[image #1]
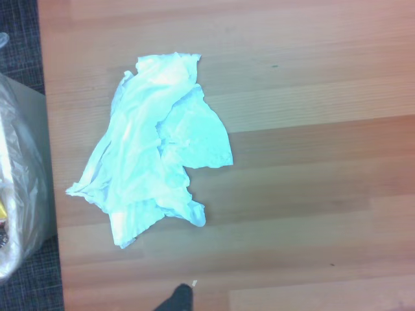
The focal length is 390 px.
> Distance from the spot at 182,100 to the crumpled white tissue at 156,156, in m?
0.080
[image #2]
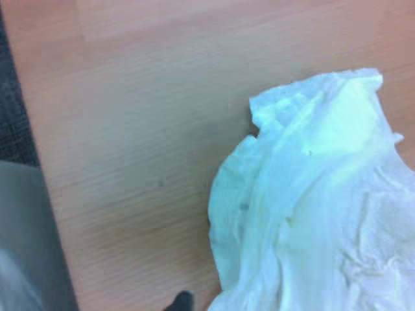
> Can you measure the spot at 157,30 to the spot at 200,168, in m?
0.102
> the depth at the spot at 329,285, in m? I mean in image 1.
0.494
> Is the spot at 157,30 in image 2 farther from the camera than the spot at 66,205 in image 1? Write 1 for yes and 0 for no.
0
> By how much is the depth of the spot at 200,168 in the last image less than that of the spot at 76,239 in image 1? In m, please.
0.230
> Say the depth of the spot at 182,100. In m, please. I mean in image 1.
0.501
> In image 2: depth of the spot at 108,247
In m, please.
0.258
